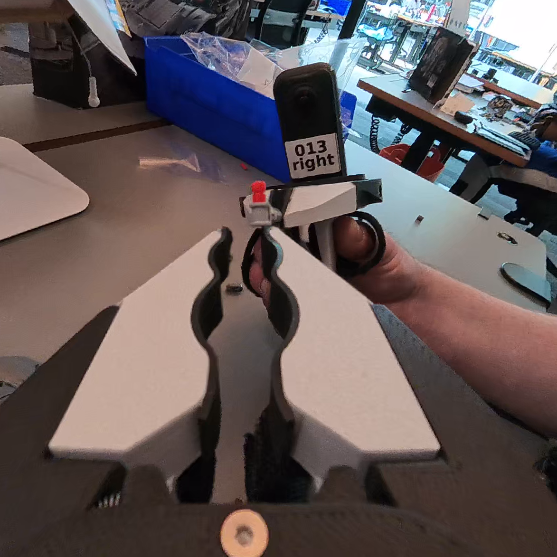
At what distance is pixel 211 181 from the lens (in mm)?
493

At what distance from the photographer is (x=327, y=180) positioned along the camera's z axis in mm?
256

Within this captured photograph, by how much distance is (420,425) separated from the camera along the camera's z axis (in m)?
0.070

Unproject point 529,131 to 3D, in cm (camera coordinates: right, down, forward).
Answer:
(116.2, -69.7, 190.2)

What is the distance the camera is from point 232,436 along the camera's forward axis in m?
0.256

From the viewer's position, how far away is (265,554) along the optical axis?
49 mm

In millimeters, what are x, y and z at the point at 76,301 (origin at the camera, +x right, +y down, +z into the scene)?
(-161, 18, 288)

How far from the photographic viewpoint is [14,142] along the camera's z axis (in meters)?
0.406

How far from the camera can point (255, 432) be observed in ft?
0.864

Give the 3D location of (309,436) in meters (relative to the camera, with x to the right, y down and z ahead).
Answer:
(0.005, 0.028, 0.069)

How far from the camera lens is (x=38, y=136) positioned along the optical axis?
1.438 ft

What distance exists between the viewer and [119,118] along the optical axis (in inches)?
21.34
